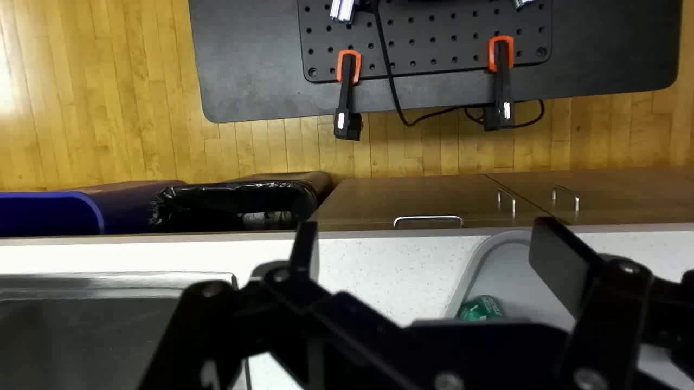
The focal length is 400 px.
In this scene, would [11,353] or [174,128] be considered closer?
[11,353]

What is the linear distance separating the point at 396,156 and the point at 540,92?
2.978 feet

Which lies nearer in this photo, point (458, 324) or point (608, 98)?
point (458, 324)

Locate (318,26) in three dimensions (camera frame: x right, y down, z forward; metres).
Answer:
(-0.039, -0.210, 0.496)

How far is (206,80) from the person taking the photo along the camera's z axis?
52.5cm

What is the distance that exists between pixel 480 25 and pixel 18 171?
1.85m

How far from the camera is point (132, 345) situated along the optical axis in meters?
0.56

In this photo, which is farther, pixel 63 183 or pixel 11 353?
pixel 63 183

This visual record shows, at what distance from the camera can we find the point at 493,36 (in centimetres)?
48.4

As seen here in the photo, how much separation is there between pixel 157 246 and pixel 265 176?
0.78m

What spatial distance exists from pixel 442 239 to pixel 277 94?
28.3cm

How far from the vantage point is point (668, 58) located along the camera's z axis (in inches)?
19.00

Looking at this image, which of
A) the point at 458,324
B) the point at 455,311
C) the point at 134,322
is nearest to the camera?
the point at 458,324

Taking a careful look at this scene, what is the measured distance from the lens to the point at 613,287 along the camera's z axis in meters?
0.11

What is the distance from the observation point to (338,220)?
78.6cm

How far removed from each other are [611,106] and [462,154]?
49.9 centimetres

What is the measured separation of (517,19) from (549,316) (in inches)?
14.45

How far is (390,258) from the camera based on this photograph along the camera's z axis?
504 millimetres

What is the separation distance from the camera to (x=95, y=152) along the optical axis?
1.54m

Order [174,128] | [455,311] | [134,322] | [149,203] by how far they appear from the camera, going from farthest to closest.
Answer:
[174,128], [149,203], [134,322], [455,311]

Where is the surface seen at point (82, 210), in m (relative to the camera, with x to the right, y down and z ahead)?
(-0.569, 0.034, 0.847)

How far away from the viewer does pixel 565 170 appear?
1316mm

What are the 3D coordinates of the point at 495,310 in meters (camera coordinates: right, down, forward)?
(0.182, 0.143, 0.495)
